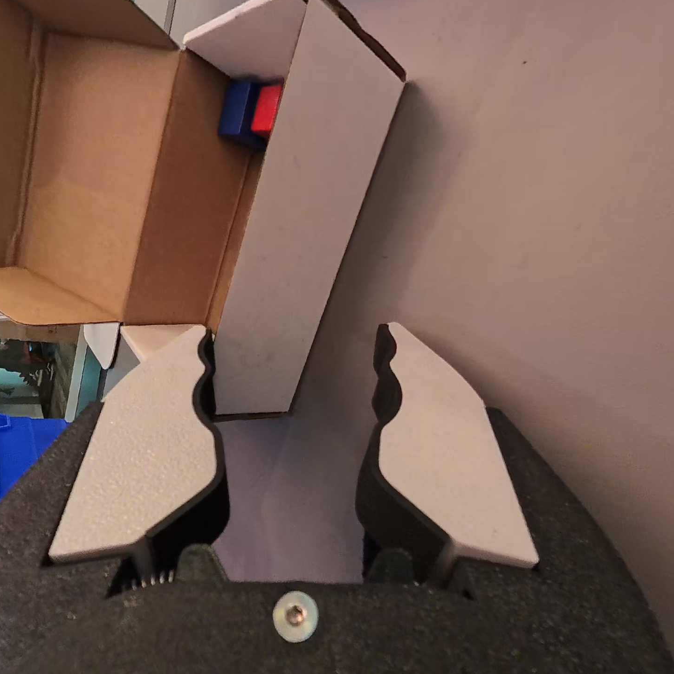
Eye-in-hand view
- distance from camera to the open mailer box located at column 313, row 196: 14.4 cm.
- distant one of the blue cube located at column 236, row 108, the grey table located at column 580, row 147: The blue cube.
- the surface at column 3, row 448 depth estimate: 24.0 cm.
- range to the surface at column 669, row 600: 8.8 cm.
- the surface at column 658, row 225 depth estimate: 9.9 cm.
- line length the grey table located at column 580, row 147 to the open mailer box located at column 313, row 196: 8.1 cm.
